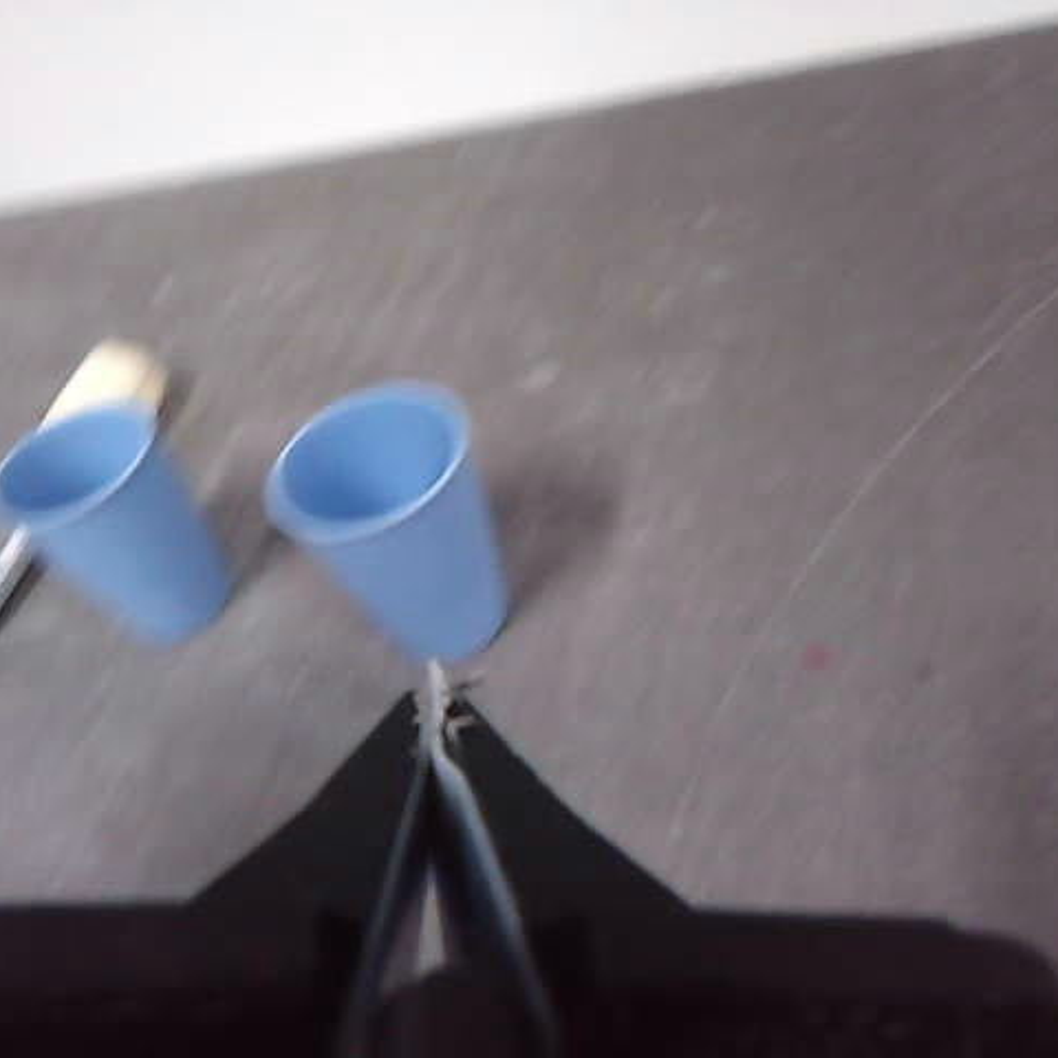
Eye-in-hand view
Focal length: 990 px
Q1. depth of the cup at x=371, y=486
(Unit: millimetres) Answer in JSON.
A1. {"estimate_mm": 444}

Q2. Does the cup at x=371, y=486 stretch wider than 30 millimetres? Answer in JSON.
A2. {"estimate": true}

Q3. What's your best estimate of how long the cup at x=371, y=486 is (millimetres)? Answer in JSON.
A3. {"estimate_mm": 115}

